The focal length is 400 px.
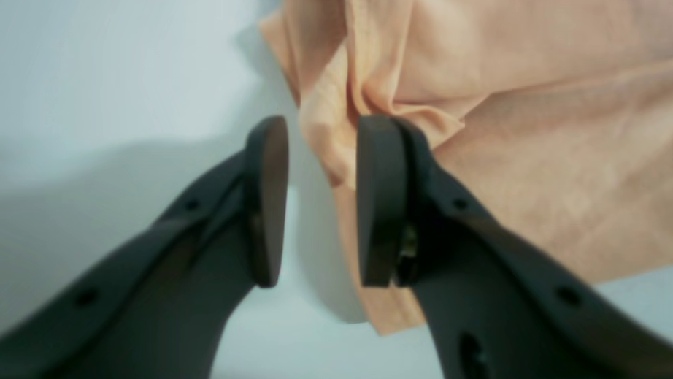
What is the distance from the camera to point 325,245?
186mm

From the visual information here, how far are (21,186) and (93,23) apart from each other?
107mm

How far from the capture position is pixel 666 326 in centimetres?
15.7

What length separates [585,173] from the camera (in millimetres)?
147

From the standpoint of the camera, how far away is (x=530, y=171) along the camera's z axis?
0.493 ft

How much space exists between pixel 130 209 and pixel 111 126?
43mm

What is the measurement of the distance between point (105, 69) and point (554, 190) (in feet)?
0.670

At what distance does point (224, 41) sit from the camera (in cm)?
16.8

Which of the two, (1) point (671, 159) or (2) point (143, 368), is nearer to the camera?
(2) point (143, 368)

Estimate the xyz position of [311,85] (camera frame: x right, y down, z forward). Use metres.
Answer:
(-0.010, -0.041, 0.155)

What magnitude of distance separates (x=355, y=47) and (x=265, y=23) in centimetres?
4.5

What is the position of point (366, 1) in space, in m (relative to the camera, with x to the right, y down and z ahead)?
(0.010, -0.064, 0.131)

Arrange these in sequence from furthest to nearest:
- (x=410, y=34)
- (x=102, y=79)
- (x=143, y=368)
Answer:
(x=102, y=79)
(x=410, y=34)
(x=143, y=368)

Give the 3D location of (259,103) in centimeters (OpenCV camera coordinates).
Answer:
(-3.4, -3.8, 17.3)

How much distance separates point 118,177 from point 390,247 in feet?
0.543

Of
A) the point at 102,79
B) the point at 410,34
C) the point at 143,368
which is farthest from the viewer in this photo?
the point at 102,79

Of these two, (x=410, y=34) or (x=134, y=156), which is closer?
(x=410, y=34)

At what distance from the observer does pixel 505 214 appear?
5.99 inches

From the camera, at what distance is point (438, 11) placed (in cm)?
13.4

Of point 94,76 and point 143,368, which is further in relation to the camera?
point 94,76

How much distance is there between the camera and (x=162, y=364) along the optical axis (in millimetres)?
68

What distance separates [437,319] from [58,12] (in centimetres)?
21.5

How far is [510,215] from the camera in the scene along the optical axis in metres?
0.152
